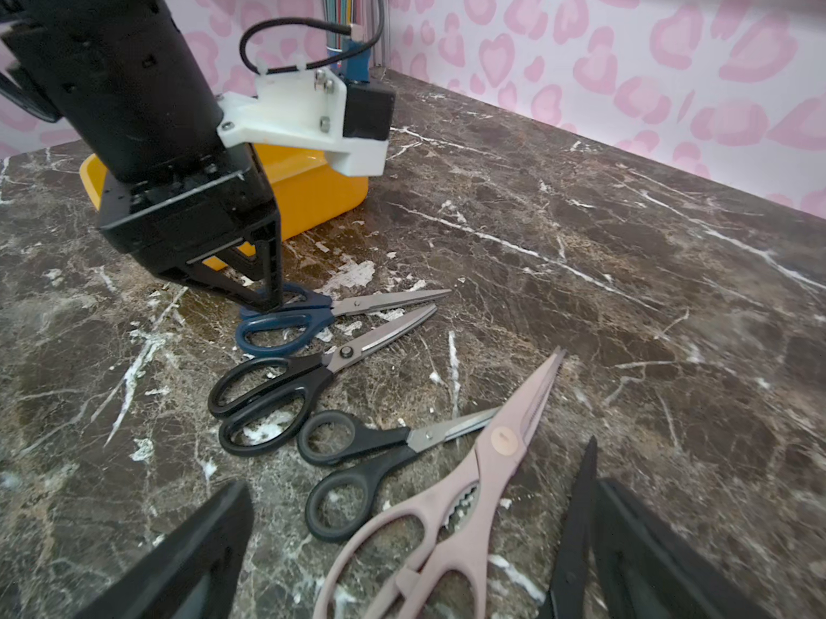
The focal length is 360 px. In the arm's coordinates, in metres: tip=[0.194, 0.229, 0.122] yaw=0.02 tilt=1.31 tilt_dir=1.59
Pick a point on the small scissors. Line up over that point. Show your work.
Small scissors: pixel (412, 440)
Spot straight below the gripper: (411, 600)
Gap right in the image ≈ -0.001 m
Gap up in the image ≈ 0.072 m
Image right, in the arm's axes = (cos(yaw), sin(yaw)) = (cos(0.02), sin(0.02)) = (1.000, 0.020)
Image up, in the arm's axes = (-sin(yaw), cos(yaw)) = (-0.020, 1.000)
Move = gap right × image right + gap up × image up = -0.001 × (1.000, 0.020) + 0.072 × (-0.020, 1.000) = (-0.002, 0.072) m
Goal = tip + move = (0.194, 0.229) + (-0.002, 0.072) = (0.192, 0.301) m
Length of the move = √((-0.002)² + 0.072²) = 0.072 m
Lined up before the move (within 0.02 m)? 0.072 ≥ 0.02, so no
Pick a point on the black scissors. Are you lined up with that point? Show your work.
Black scissors: pixel (308, 373)
Spot straight below the gripper: (411, 600)
Gap right in the image ≈ -0.072 m
Gap up in the image ≈ 0.112 m
Image right, in the arm's axes = (cos(yaw), sin(yaw)) = (cos(0.02), sin(0.02)) = (1.000, 0.020)
Image up, in the arm's axes = (-sin(yaw), cos(yaw)) = (-0.020, 1.000)
Move = gap right × image right + gap up × image up = -0.072 × (1.000, 0.020) + 0.112 × (-0.020, 1.000) = (-0.074, 0.111) m
Goal = tip + move = (0.194, 0.229) + (-0.074, 0.111) = (0.120, 0.340) m
Length of the move = √((-0.074)² + 0.111²) = 0.133 m
Lined up (within 0.02 m)? 0.133 ≥ 0.02, so no
